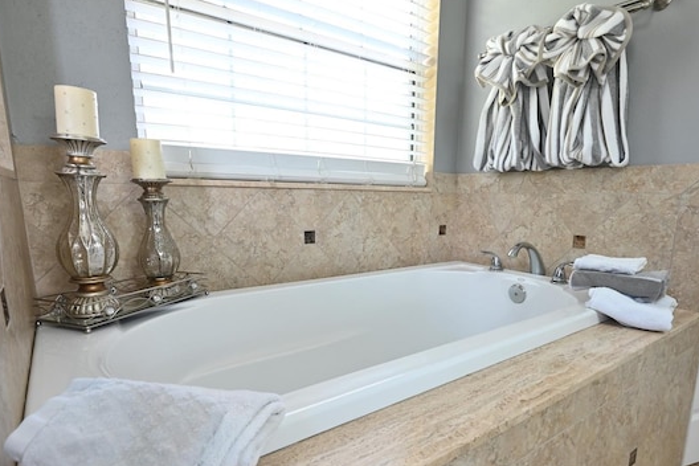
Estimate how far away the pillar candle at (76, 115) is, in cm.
98.0
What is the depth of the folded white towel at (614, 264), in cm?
142.4
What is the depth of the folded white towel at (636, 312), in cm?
119.5
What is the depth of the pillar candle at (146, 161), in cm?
118.4
